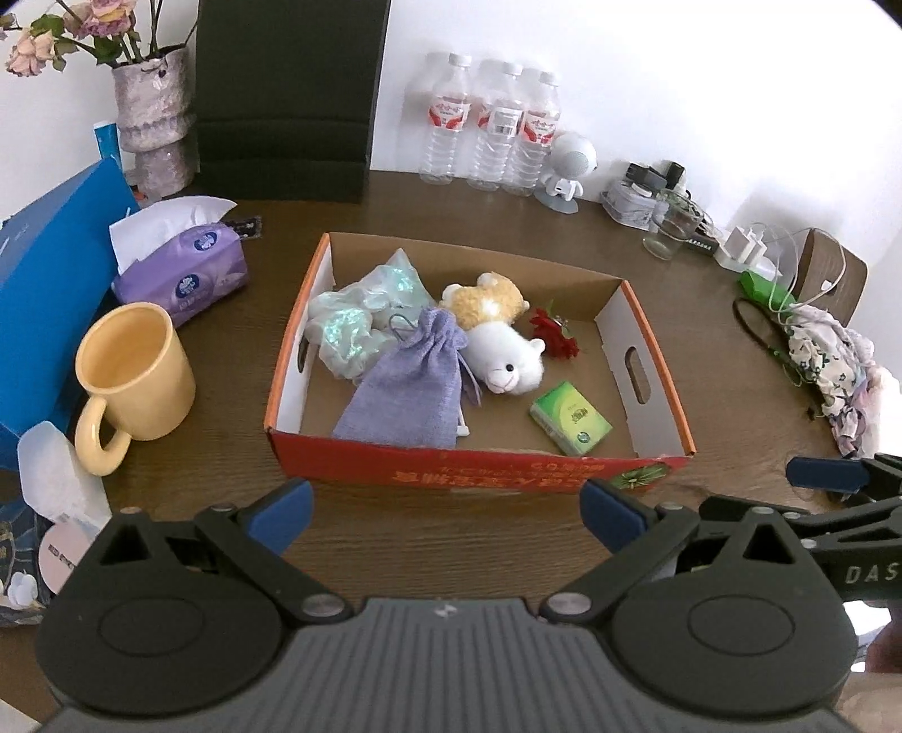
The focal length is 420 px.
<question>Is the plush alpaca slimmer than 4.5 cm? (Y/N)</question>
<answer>N</answer>
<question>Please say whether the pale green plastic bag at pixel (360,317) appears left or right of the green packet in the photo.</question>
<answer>left</answer>
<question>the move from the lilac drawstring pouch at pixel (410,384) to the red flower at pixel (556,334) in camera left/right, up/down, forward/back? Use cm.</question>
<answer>right by 13.7 cm, up by 4.8 cm, forward by 7.1 cm</answer>
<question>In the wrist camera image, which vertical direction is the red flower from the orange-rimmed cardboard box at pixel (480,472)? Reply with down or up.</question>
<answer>up</answer>
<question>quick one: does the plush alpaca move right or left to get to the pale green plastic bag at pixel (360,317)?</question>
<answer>left</answer>
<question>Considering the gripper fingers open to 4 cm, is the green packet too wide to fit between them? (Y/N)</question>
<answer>Y</answer>
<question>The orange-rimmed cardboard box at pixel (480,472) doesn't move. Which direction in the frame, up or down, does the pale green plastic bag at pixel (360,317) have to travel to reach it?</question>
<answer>down</answer>
